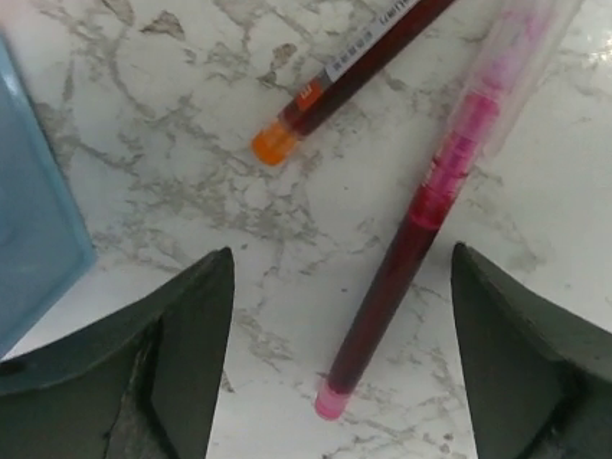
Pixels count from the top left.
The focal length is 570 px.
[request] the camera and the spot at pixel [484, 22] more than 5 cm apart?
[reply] Yes
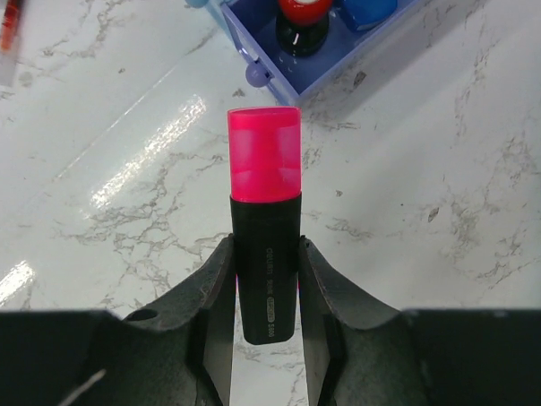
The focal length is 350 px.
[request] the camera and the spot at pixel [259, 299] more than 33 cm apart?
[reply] No
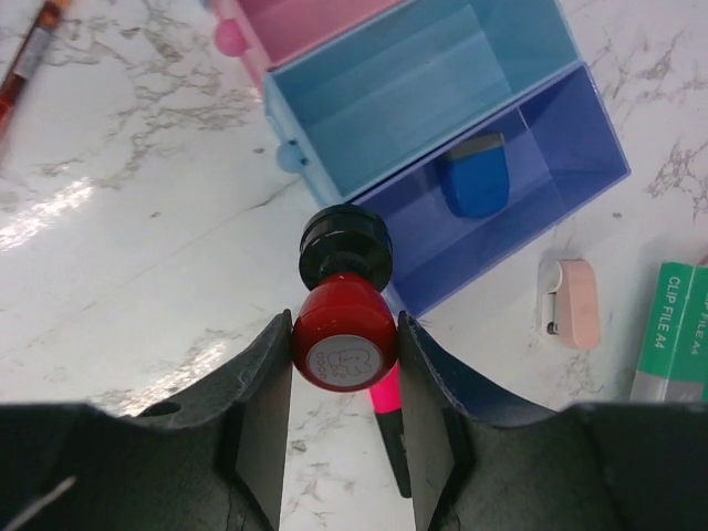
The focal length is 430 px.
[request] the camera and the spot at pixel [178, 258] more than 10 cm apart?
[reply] Yes
